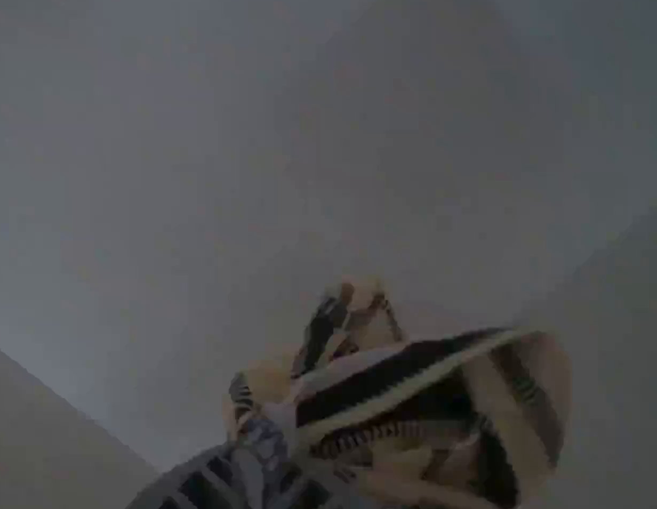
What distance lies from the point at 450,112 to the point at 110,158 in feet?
0.836

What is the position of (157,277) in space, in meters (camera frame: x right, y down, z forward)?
(-0.140, 0.017, 0.417)

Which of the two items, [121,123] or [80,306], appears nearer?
[121,123]

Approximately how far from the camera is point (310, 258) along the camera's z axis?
422 mm

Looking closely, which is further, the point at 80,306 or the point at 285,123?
the point at 80,306

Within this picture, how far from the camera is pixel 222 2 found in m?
0.352

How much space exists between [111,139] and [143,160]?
28mm

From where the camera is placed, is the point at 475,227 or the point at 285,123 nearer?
the point at 285,123

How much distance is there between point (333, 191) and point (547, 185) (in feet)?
0.541

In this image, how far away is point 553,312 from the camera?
1.441 ft

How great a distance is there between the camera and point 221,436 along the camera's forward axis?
476 millimetres

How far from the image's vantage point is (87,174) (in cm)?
38.4

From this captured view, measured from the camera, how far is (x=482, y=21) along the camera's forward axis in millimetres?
371

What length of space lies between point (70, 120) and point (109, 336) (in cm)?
18.6

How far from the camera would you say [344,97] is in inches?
15.00

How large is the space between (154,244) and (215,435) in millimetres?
199

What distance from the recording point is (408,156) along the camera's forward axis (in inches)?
15.73

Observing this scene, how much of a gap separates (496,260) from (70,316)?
36.5cm

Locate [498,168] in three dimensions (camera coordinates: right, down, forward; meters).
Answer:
(0.129, -0.065, 0.407)

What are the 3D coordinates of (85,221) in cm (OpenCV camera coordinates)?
(-19.3, -3.0, 39.7)

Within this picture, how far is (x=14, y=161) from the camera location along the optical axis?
37.6cm
